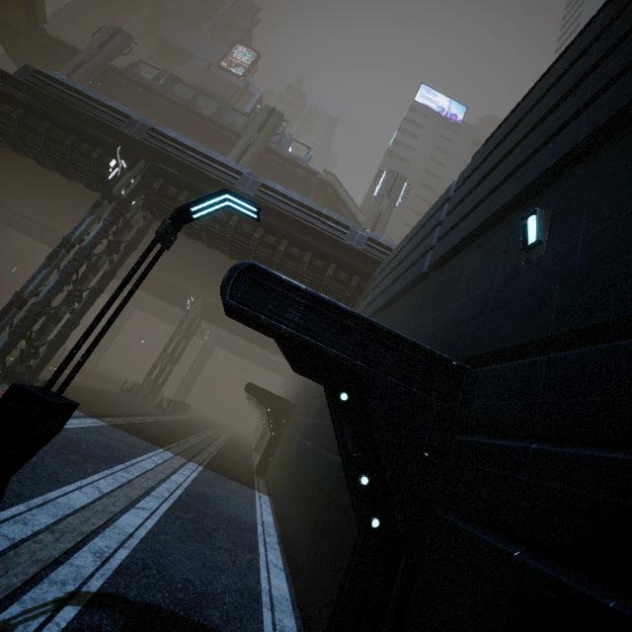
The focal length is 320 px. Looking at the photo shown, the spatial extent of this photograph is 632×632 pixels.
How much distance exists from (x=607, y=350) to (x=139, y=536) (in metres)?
8.67

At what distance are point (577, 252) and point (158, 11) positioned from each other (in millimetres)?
91623

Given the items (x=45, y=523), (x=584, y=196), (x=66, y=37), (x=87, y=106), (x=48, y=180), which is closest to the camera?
(x=584, y=196)

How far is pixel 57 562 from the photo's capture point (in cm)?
498

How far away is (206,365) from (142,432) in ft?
178

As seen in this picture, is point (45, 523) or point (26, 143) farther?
point (26, 143)

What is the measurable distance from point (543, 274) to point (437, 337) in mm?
2069

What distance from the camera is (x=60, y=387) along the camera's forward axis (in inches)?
137

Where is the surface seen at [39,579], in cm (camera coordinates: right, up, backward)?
(-394, -376, -452)

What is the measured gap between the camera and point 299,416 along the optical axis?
18.1 m

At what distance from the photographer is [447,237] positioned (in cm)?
798

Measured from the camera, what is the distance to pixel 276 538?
1041 centimetres

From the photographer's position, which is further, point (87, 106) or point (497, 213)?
point (87, 106)

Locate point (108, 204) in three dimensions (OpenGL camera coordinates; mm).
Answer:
(-9970, 5328, -15156)

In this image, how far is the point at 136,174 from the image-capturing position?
1653 cm

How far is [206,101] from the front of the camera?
1379 inches

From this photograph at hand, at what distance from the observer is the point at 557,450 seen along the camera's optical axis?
9.04 ft

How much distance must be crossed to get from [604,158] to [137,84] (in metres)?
41.1

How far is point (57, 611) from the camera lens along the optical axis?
409 centimetres

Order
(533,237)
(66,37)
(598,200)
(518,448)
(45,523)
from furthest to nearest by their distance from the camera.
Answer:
(66,37), (45,523), (533,237), (598,200), (518,448)

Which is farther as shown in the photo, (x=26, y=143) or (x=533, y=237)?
(x=26, y=143)

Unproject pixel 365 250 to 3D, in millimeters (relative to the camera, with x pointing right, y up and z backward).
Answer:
(2525, 3325, -16000)

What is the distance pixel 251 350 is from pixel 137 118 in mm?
35946
